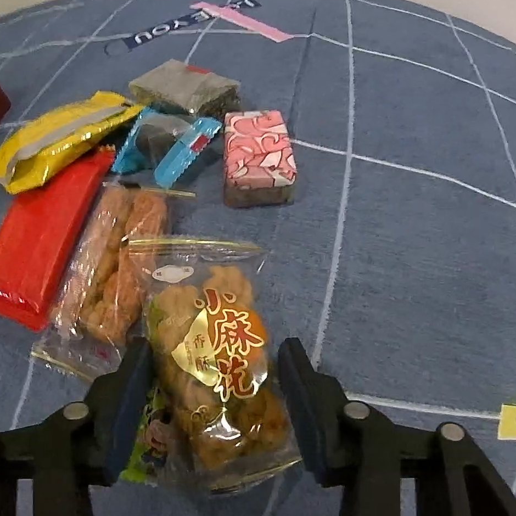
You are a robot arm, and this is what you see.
Where, left or right, would the red packet near (x=37, y=236) be in a top-bottom flipped copy of the picture?
Answer: left
Turn the image upside down: which of the yellow snack packet near (x=61, y=135) or the red packet near (x=37, y=236) would now appear lower?
Answer: the yellow snack packet
Is the red packet near (x=37, y=236)'s pixel x-coordinate greater than half the image width?
Answer: no
To move the yellow snack packet near (x=61, y=135) away from the middle of the image, do I slide it right or left?
Answer: left
Is it false that the blue checked cloth near (x=464, y=249) sits left of the photo's centre?
Answer: yes
If someone behind the camera can't find the yellow snack packet near (x=61, y=135), should I say check to the right or left of the pink patterned block near (x=259, y=160)?
Answer: left
